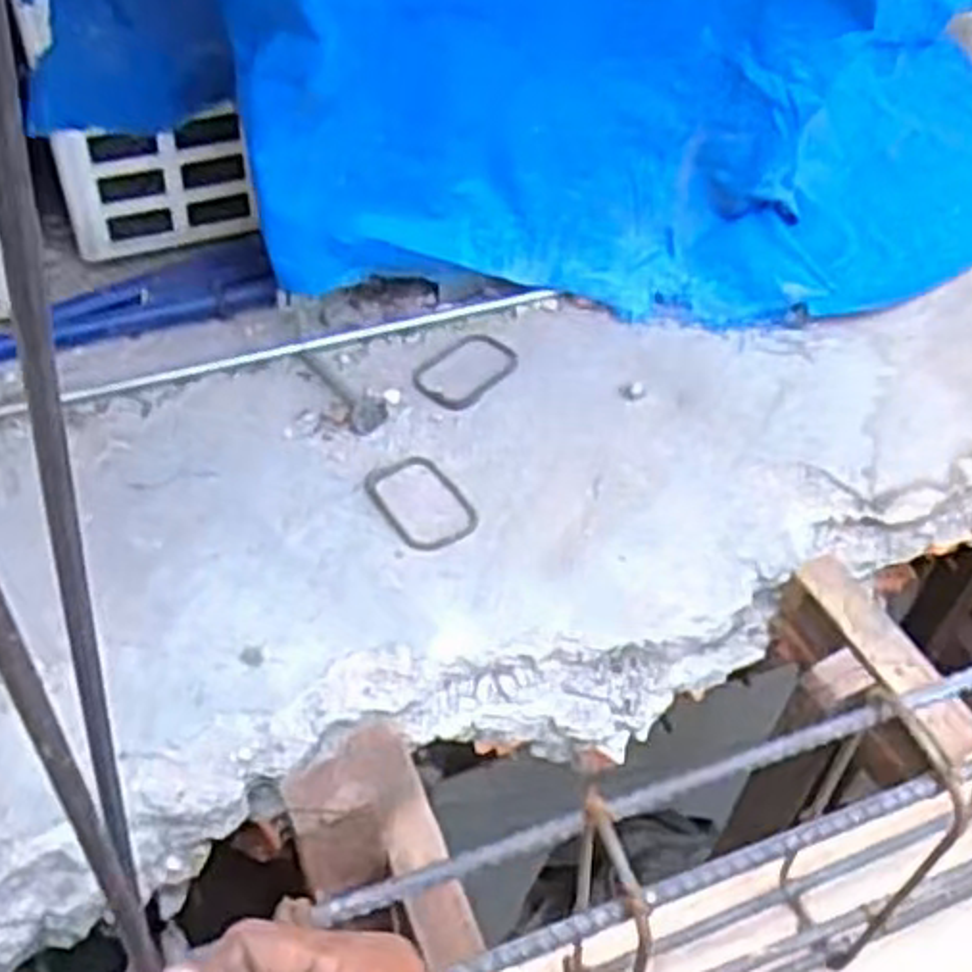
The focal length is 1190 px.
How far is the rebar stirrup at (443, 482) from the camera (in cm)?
127.9
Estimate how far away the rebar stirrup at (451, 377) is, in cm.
141.8
